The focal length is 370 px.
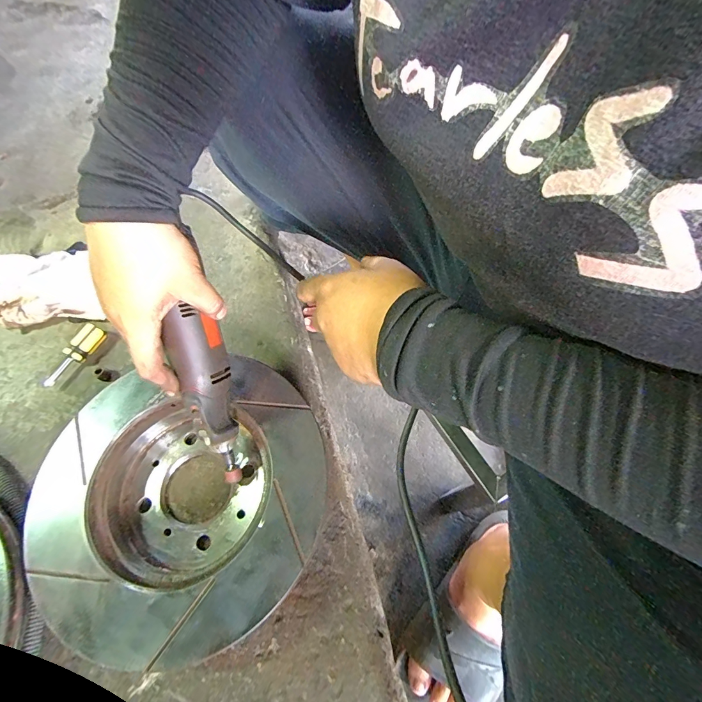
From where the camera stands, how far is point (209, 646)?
270mm

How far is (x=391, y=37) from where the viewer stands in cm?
15.6

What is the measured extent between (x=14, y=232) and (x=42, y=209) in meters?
0.051

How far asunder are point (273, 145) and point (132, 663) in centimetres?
42.4

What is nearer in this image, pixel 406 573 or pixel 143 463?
pixel 143 463

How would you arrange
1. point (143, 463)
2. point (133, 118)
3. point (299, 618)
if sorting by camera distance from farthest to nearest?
point (143, 463)
point (299, 618)
point (133, 118)

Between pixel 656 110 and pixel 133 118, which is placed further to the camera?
pixel 133 118

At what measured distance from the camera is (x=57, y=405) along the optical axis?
41.0 cm

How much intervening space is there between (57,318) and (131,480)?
243 millimetres

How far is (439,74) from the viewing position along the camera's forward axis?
5.81 inches

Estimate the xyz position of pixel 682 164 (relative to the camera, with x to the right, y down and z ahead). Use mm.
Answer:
(83, -46, 92)

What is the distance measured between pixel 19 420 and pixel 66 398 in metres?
0.049

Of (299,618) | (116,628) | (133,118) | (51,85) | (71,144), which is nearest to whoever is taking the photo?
(133,118)

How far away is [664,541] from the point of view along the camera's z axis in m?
0.143

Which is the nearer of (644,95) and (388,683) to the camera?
(644,95)

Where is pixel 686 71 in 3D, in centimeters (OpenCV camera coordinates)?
(7.9, -6.6, 8.7)

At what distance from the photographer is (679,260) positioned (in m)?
0.103

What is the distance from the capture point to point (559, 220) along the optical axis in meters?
0.125

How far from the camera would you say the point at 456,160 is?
0.159m

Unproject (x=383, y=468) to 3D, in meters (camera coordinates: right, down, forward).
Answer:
(0.053, 0.188, 0.589)

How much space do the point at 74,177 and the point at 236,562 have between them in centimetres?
63.6

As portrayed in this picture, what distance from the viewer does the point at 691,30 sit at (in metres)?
0.086

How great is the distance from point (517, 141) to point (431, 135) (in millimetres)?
47
